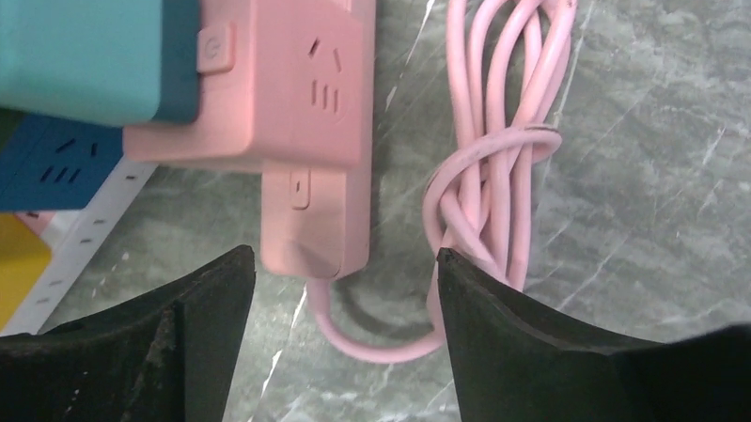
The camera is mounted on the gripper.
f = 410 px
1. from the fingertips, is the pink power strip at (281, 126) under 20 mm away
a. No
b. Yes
a
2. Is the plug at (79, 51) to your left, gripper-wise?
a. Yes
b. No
a
